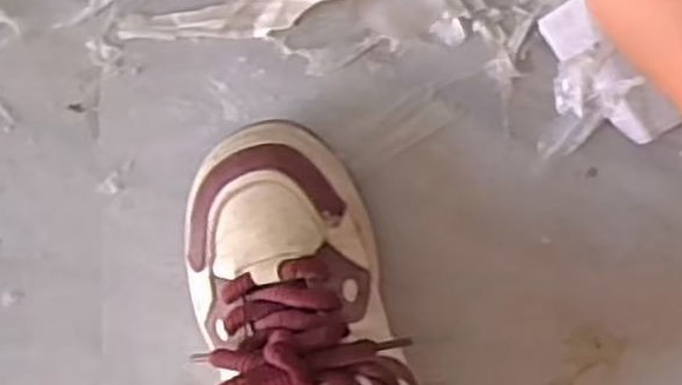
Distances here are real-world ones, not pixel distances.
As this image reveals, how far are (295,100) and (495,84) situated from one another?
0.392 feet

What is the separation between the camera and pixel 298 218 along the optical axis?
1.534 ft

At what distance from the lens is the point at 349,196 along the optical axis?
1.615ft

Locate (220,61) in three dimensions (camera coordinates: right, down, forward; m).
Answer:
(-0.071, -0.078, 0.528)

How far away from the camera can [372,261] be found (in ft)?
1.60

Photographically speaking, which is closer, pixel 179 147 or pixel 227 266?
pixel 227 266

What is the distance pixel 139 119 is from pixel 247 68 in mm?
73

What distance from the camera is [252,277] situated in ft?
1.53

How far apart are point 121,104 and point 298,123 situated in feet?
0.36

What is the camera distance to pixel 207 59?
1.733ft

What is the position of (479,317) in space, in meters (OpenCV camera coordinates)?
(0.083, 0.075, 0.524)

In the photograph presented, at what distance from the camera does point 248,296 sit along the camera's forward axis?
1.531ft

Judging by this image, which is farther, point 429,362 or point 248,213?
point 429,362

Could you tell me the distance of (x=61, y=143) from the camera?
0.55 m

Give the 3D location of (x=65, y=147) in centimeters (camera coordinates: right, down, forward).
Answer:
(-16.5, -2.7, 54.9)

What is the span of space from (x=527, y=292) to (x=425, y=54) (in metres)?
0.15

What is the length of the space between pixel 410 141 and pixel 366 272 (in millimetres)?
87

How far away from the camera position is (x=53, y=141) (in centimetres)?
55.0

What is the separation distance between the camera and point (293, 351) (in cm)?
42.2

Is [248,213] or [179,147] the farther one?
[179,147]

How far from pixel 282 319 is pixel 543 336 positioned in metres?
0.16
